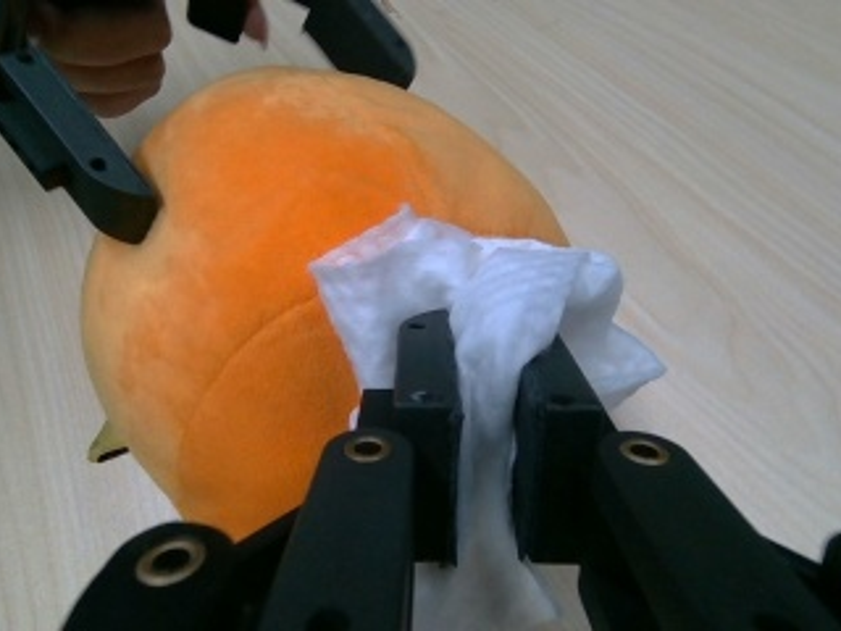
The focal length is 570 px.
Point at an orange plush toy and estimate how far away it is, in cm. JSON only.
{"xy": [285, 161], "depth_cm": 12.4}
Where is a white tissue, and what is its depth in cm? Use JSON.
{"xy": [524, 293], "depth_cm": 8.9}
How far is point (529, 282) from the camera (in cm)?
9.0
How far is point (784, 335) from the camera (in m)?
0.198
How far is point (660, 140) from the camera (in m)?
0.261
